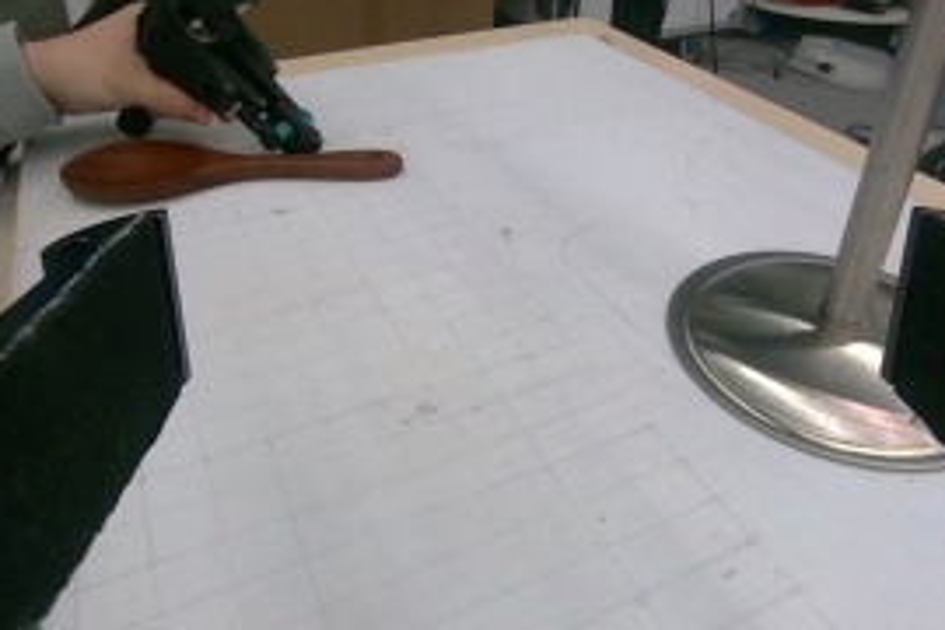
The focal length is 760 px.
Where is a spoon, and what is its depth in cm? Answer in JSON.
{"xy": [218, 162], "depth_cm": 49.7}
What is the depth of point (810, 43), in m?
2.868
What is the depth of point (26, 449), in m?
0.061
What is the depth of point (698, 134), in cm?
54.9
